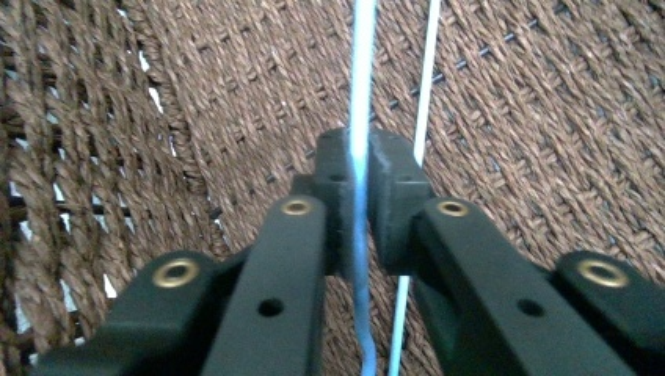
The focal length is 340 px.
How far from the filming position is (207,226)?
157 millimetres

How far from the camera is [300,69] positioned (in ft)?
0.54

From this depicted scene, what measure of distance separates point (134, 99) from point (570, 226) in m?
0.20

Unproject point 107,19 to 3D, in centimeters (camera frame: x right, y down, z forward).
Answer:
(-10.5, -7.9, 15.9)

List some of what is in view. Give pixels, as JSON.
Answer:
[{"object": "blue wire", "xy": [361, 118]}]

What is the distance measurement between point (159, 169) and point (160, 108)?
1.68 inches

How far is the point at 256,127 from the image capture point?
0.16m

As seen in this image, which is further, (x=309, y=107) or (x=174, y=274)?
(x=309, y=107)

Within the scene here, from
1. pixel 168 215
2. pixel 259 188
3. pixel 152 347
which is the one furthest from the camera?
pixel 259 188

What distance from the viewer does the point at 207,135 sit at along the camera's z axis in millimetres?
166

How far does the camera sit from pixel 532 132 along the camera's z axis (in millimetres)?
147

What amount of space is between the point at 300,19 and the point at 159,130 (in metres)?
0.09

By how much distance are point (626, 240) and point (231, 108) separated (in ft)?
0.60

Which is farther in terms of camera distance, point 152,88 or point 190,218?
point 152,88

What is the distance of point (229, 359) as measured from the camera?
45 millimetres

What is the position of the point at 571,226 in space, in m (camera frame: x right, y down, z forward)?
(0.101, 0.016, 0.141)

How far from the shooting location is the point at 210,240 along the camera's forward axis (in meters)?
0.16

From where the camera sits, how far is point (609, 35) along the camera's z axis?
146 mm
